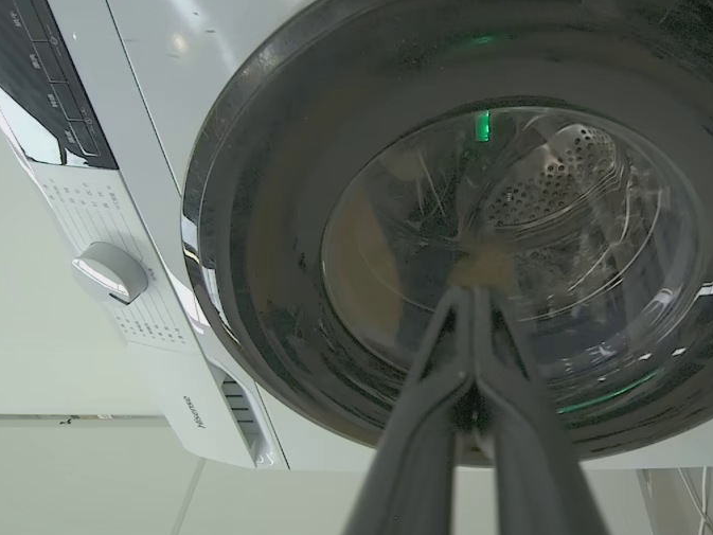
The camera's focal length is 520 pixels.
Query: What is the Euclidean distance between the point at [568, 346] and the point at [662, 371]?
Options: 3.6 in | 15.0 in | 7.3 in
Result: 3.6 in
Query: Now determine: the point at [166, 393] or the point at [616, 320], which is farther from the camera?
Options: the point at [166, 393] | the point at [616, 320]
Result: the point at [166, 393]
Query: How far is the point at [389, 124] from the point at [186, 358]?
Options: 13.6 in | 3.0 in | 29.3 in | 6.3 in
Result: 13.6 in
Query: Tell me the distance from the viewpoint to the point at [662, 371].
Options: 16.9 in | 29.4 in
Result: 16.9 in
